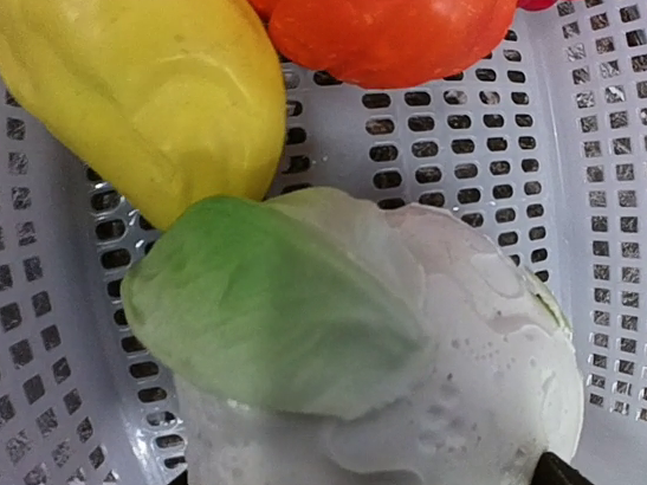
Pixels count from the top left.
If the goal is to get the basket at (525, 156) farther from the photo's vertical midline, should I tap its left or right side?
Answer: left
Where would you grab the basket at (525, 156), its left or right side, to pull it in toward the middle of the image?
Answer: left
